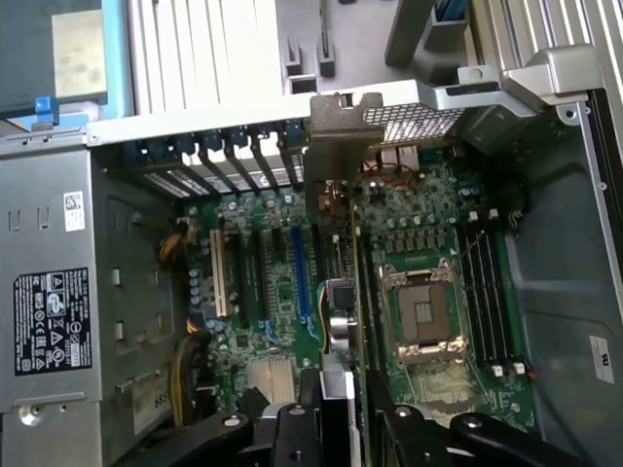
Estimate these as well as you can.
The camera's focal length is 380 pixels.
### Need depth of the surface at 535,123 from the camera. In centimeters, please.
26.8 centimeters

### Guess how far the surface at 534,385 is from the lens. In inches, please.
14.0 inches

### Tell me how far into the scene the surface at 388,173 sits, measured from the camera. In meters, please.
0.391 meters

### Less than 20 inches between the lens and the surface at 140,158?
yes

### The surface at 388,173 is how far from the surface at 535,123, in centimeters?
14.7 centimeters

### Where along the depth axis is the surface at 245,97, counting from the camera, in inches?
17.1 inches

